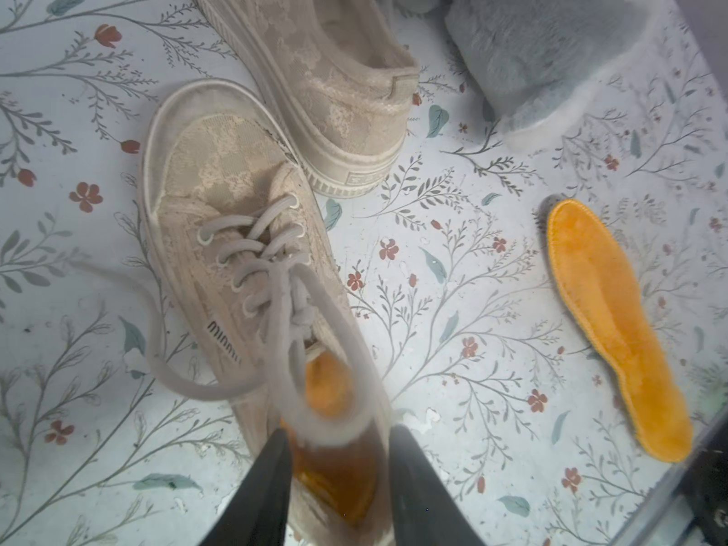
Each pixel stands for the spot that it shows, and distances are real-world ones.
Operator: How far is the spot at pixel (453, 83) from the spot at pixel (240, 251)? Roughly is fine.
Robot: 9 in
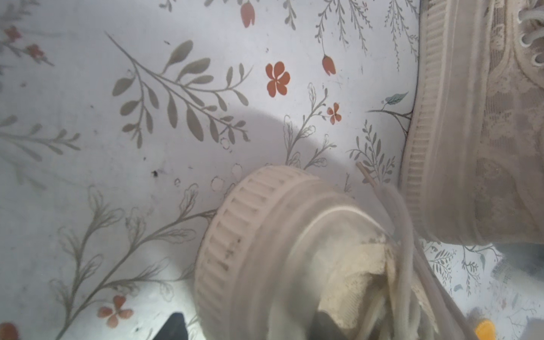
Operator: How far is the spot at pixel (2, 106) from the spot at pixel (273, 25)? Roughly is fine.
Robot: 4 in
